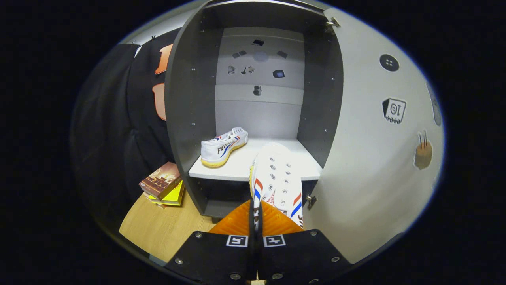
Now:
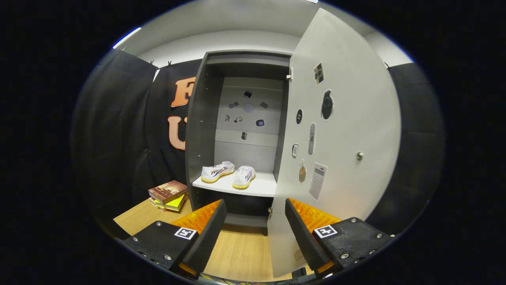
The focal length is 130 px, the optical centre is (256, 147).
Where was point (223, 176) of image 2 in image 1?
[235, 151]
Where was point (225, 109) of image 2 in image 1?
[227, 60]
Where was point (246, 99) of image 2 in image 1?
[257, 48]
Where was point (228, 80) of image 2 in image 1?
[229, 31]
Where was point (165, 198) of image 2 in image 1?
[160, 192]
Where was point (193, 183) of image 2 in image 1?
[191, 171]
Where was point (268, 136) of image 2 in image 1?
[291, 91]
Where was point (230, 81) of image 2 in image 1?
[232, 31]
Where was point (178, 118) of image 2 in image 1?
[164, 85]
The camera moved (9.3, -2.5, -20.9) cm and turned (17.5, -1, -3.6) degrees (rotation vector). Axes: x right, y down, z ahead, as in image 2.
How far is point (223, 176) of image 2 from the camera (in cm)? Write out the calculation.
Same point in image 1: (235, 151)
Lens distortion: too large to triangulate
Depth ≈ 59.2 cm
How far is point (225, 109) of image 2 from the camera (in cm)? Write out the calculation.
Same point in image 1: (227, 60)
Lens distortion: too large to triangulate
Depth ≈ 71.5 cm
